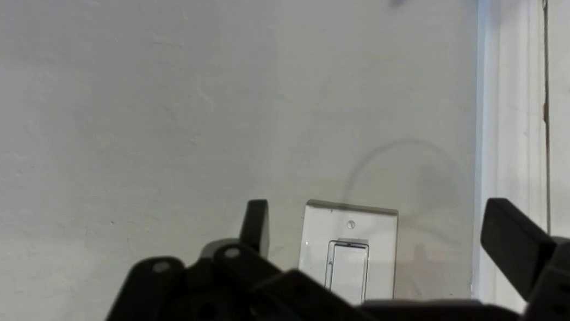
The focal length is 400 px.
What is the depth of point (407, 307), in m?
0.097
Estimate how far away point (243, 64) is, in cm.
37.1
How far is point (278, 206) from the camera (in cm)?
34.6
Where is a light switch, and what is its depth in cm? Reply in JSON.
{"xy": [379, 247], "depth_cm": 33.4}
